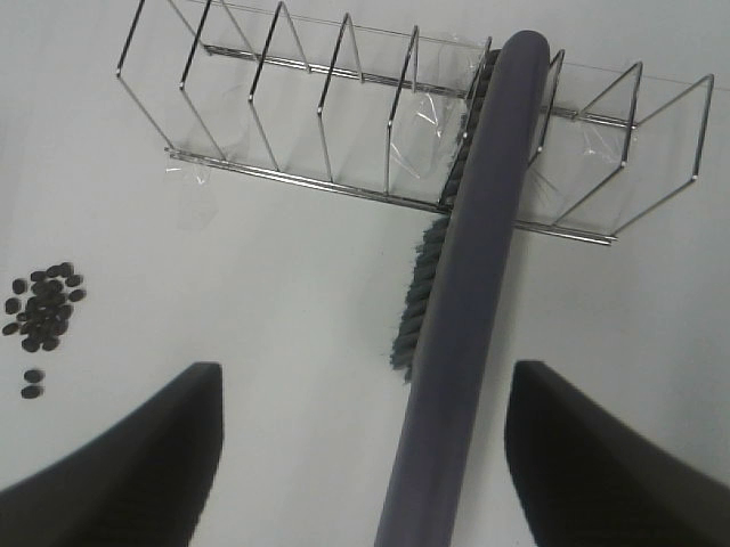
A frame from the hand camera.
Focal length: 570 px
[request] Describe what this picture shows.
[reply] A long dark grey tube-like object and a dark bristly object lie across a metal wire rack on a white surface, with a cluster of small dark bean-like pieces to the left and two dark gripper fingers at the bottom.
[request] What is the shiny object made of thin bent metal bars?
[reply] A wire rack
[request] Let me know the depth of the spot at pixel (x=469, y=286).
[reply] 26.2 cm
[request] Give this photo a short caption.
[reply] Wire rack, dark tube and beans on white
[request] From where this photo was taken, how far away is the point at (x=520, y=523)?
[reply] 35.0 cm
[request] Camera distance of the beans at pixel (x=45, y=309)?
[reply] 37.9 cm
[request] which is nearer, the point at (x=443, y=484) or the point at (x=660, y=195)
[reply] The point at (x=443, y=484)
